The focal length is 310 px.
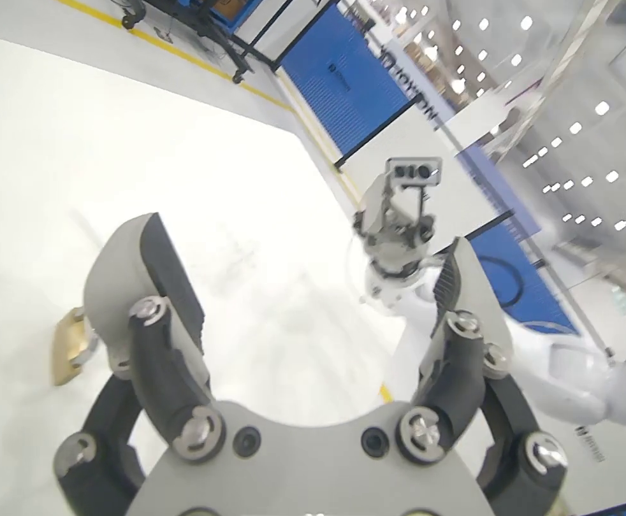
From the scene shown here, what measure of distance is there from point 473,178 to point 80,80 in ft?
10.707

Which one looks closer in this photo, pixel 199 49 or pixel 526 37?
pixel 199 49

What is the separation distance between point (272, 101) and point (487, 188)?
2.361 metres

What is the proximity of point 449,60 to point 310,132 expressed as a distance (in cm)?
274.9

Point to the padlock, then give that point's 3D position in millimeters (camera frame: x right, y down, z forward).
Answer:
[71, 344], at (-159, 58, 200)

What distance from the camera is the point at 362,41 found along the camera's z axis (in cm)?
311.0

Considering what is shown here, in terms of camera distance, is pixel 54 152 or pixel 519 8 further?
pixel 519 8

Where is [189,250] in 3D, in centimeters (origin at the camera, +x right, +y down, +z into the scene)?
(-14.1, -0.8, 35.0)

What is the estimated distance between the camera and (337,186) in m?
3.165

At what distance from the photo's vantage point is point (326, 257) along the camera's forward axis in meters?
0.619

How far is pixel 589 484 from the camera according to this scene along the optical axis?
3.012 metres

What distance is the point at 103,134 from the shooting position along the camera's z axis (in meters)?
0.329

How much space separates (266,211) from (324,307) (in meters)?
0.192

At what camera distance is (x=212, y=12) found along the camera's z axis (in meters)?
2.604

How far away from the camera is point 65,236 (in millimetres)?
253

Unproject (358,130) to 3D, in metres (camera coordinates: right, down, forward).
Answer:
(0.517, -1.445, 3.339)

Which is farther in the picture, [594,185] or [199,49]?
[594,185]

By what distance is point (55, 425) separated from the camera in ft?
0.650
